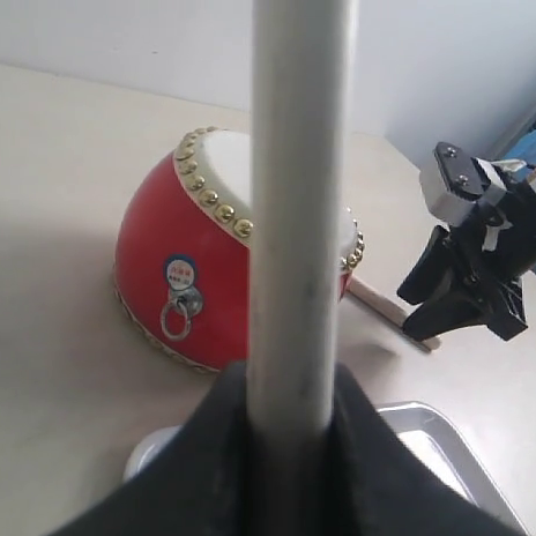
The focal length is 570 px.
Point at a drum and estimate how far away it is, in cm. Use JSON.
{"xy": [195, 277], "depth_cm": 28.5}
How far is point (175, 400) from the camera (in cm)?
30.6
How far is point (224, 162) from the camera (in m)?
0.307
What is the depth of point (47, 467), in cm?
24.3
